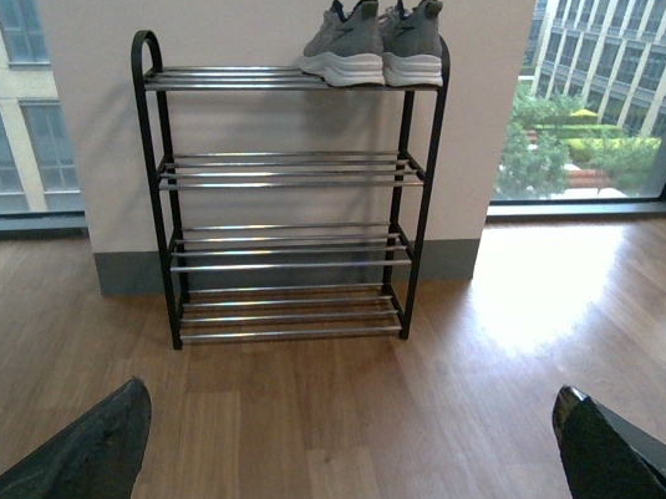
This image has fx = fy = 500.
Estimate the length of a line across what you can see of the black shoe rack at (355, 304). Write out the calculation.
Actual span ≈ 48.7 cm
Edges: (280, 337), (290, 68)
Apparent span = √((290 - 280)² + (337 - 68)²) = 269 px
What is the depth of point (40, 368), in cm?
90.7
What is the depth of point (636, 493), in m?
0.076
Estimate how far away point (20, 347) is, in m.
0.965
